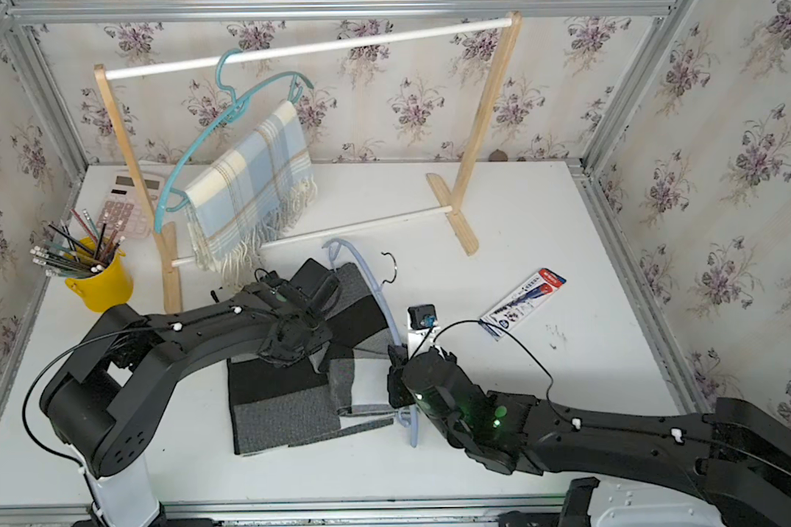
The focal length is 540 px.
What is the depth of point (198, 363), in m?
0.551
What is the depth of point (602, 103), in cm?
115.9
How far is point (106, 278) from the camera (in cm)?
92.2
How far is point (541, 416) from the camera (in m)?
0.588
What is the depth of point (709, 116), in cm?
93.3
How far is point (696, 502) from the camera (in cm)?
51.8
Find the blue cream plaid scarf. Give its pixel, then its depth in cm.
(257, 197), 91.5 cm
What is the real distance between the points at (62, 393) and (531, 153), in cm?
111.6
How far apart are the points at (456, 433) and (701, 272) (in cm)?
63.0
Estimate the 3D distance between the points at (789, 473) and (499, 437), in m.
0.248
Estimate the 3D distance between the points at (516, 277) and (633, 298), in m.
0.226
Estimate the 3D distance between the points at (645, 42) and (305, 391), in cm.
91.4
